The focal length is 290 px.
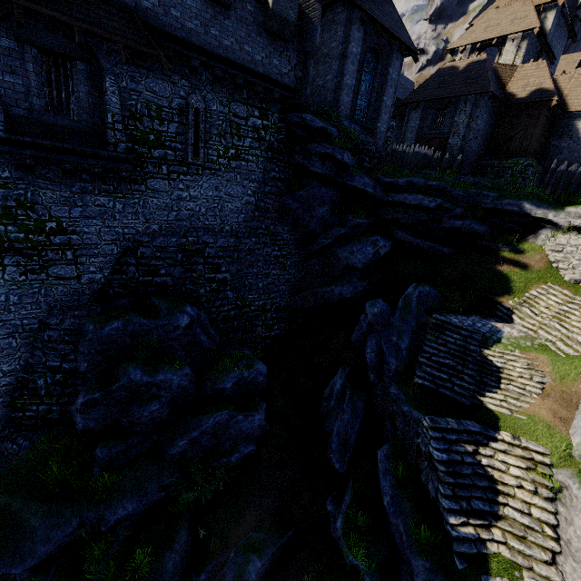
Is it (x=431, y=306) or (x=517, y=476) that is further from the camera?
(x=431, y=306)

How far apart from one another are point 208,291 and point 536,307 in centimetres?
1702

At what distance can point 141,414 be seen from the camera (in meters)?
10.8

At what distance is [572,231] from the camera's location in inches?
639

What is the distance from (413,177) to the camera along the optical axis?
1727 centimetres

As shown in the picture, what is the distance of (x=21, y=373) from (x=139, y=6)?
1407 centimetres

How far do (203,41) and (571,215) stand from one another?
66.2 feet

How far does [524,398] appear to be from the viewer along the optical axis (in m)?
11.2

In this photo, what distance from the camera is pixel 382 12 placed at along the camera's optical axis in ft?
54.0

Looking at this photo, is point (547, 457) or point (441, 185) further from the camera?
point (441, 185)

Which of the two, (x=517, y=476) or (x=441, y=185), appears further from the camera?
(x=441, y=185)

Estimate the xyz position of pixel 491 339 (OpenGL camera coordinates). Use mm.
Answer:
(9290, -2244, -13422)

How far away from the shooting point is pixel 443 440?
33.4 ft

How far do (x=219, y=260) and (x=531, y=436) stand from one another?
14.5 meters

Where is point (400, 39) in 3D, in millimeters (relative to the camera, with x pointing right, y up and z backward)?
(6508, 14811, -17141)

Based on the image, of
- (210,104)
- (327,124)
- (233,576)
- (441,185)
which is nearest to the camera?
(233,576)

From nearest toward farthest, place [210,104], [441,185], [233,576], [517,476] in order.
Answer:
[517,476]
[233,576]
[210,104]
[441,185]

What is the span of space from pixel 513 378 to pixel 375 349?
18.1ft

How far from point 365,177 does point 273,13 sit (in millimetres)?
8615

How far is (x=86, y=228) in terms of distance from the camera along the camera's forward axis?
11234 millimetres

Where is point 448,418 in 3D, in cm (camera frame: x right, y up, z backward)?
(587, -476, -1077)

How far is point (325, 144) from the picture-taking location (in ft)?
49.6

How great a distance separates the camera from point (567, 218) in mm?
16141
